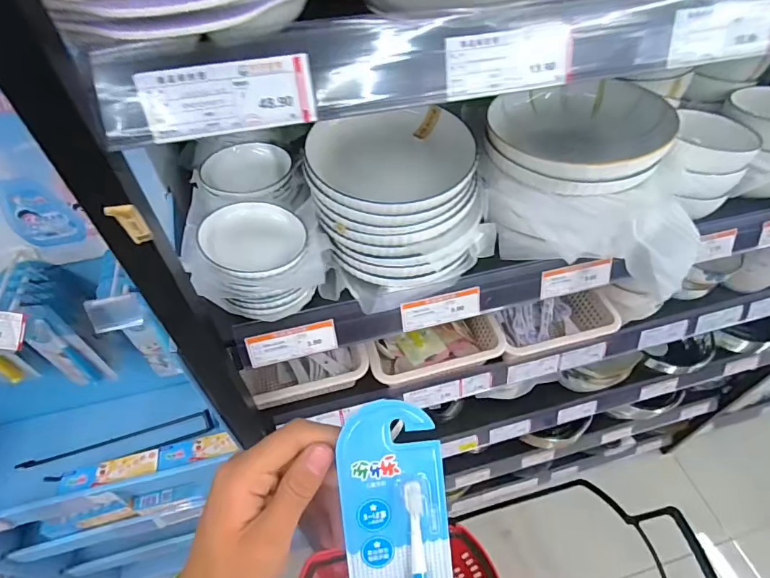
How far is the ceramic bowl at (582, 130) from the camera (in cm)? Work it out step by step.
Opposite edges: (488, 134), (679, 124)
Real size ≈ 22.3 cm
Apparent size = √((679 - 488)² + (134 - 124)²) = 191 px
Focal length ≈ 440 px
Distance = focal length · real size / apparent size = 440 · 22.3 / 191 = 51.4 cm
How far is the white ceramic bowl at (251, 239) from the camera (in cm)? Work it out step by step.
Opposite edges: (197, 239), (307, 239)
Real size ≈ 11.3 cm
Apparent size = 307 - 197 = 110 px
Distance = focal length · real size / apparent size = 440 · 11.3 / 110 = 45.2 cm
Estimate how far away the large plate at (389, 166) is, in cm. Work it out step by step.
Opposite edges: (307, 170), (476, 143)
Real size ≈ 18.0 cm
Apparent size = √((476 - 307)² + (170 - 143)²) = 171 px
Distance = focal length · real size / apparent size = 440 · 18.0 / 171 = 46.3 cm
